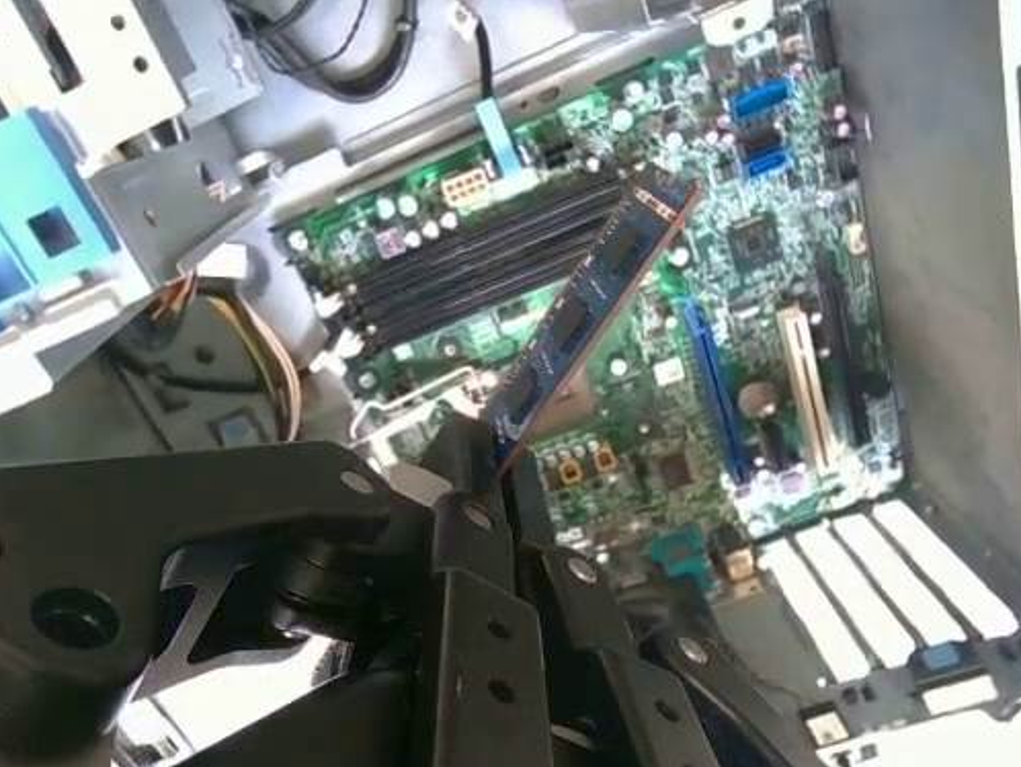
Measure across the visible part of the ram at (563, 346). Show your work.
Real size ≈ 5.5 cm
Edges: (496, 454), (672, 177)
Size in the image = √((672 - 496)² + (454 - 177)²) = 328 px
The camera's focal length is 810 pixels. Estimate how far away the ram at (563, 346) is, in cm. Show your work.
Depth = focal length · real size / size in the image = 810 · 5.5 / 328 = 13.6 cm
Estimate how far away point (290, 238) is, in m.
0.36
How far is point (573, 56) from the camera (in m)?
0.34
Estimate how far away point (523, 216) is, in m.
0.35
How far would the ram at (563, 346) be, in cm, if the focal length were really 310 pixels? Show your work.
Depth = focal length · real size / size in the image = 310 · 5.5 / 328 = 5.2 cm
